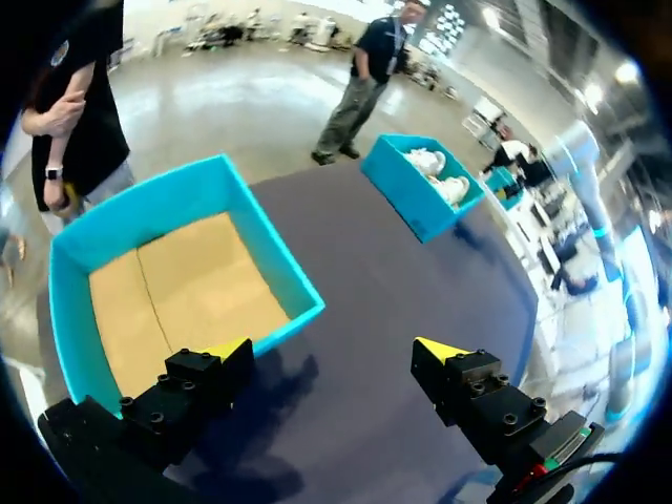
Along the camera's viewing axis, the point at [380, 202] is 604 mm out.
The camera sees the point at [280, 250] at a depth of 270 mm.
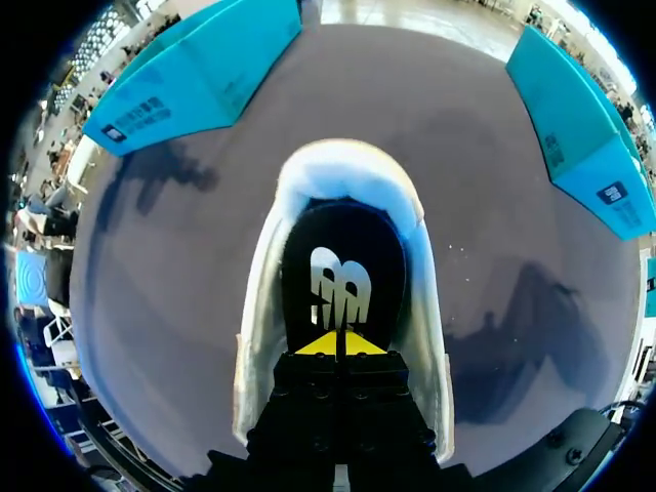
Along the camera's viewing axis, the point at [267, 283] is 95 mm out.
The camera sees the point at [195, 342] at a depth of 168 mm.
